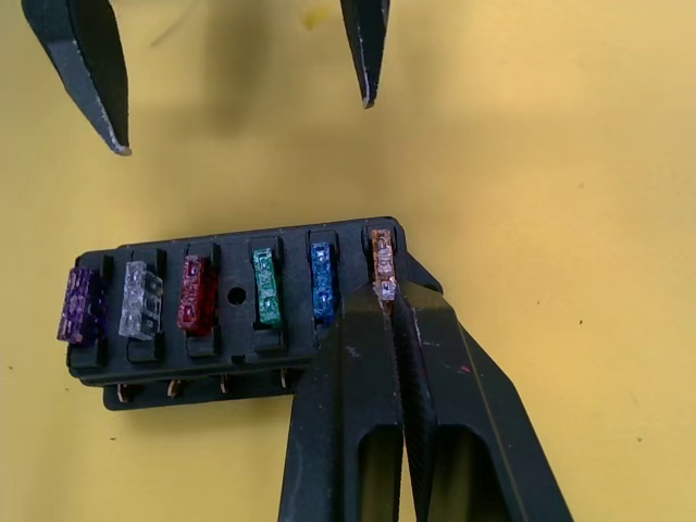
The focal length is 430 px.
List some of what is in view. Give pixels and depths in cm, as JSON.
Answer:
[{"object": "amber fuse", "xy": [381, 257], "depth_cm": 10.6}]

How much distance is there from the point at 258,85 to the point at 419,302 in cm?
12.0

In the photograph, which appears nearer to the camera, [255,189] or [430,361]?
[430,361]

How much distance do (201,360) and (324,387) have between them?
0.052 metres

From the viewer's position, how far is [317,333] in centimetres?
10.5

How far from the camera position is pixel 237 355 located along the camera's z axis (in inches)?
4.14

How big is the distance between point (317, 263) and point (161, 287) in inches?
1.71

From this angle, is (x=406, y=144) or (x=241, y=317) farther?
(x=406, y=144)

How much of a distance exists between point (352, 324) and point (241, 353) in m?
0.043

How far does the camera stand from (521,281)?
5.09 inches

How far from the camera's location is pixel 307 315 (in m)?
0.107

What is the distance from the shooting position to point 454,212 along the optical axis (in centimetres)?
13.8

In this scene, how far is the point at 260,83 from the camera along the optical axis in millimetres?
162

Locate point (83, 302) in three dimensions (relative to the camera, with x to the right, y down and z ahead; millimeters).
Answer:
(-67, 11, 106)

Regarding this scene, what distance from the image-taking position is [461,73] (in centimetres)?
15.4

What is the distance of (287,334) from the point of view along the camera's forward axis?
106mm

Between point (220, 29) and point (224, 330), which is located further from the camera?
point (220, 29)

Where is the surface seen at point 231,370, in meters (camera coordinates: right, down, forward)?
(-0.030, 0.028, 0.108)
